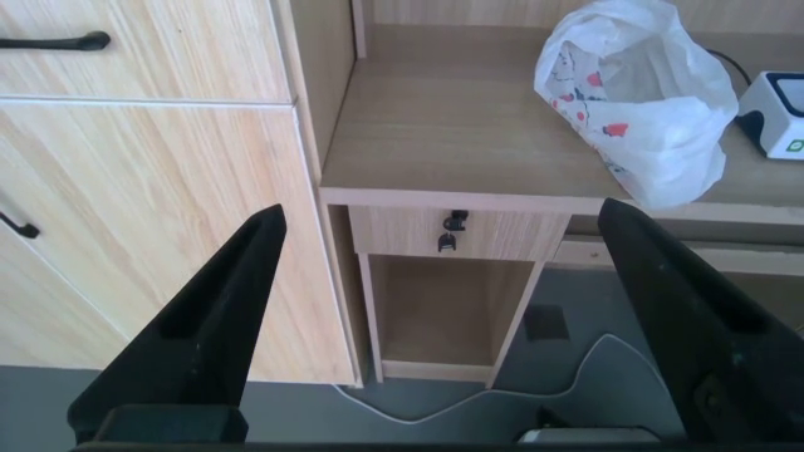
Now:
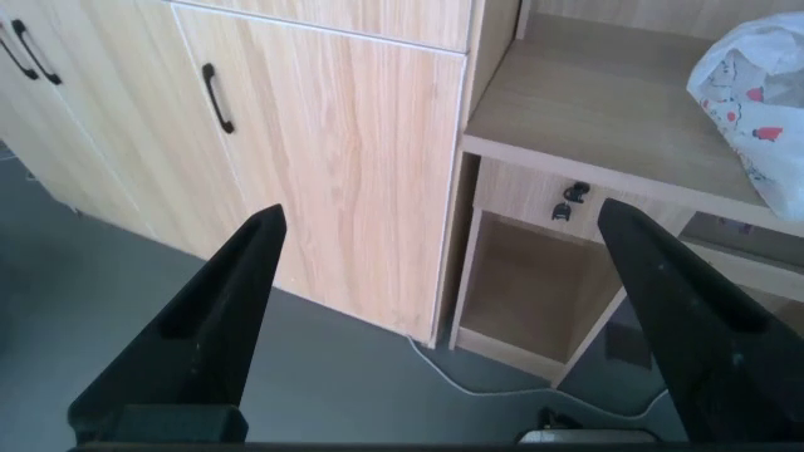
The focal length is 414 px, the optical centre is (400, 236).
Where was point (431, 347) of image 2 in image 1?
[359, 386]
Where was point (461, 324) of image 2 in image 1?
[383, 358]
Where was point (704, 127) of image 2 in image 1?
[559, 123]
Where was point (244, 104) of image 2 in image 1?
[40, 201]
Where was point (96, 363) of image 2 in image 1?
out of view
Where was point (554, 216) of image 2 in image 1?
[441, 247]
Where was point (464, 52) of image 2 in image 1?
[290, 102]
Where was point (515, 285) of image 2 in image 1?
[427, 298]
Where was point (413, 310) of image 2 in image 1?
[328, 362]
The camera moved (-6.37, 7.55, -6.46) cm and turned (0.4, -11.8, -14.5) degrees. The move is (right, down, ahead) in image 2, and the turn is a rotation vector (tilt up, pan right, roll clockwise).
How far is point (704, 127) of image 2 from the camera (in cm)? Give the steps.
Match in image 1: (559, 123)
Lens distortion: small
Without the rotation = (559, 123) rotated by (-0.4, 11.8, 14.5) degrees = (693, 173)
Shift in y = 173 - 127 = 46 px
Pixels from centre = 173 - 236 = -63 px
Depth = (focal length · move down - pixels from centre · move ahead) / shift = (414 · 7.55 - (-63) · (-6.46)) / 46 = (3125.7 - 406.98) / 46 = 2718.72 / 46 = 59.1 cm
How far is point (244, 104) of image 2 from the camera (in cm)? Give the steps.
Match in image 1: (40, 201)
Lens distortion: small
Without the rotation = (40, 201) rotated by (-0.4, 11.8, 14.5) degrees = (184, 141)
Shift in x = 184 - 244 = -60 px
Pixels from centre = 184 - 400 = -216 px
Depth = (focal length · move right - pixels from centre · move ahead) / shift = (414 · (-6.37) - (-216) · (-6.46)) / (-60) = (-2637.18 - 1395.36) / (-60) = -4032.54 / (-60) = 67.2 cm
